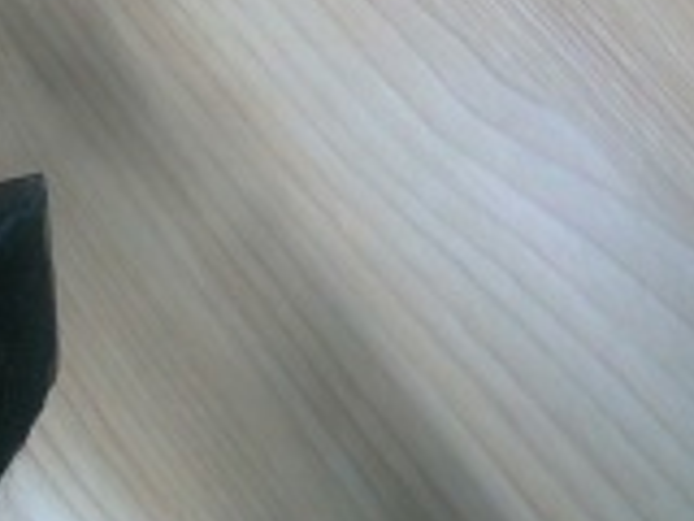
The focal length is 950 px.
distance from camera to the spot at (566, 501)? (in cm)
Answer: Approximately 16.1 cm.
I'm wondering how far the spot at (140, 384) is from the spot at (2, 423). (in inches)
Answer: Straight line: 3.9 in.
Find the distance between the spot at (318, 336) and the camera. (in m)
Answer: The spot at (318, 336) sits about 0.179 m away.
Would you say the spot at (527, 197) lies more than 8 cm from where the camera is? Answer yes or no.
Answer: yes
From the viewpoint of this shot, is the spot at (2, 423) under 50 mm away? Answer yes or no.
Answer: no
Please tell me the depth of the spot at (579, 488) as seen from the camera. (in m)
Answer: 0.162 m from the camera.
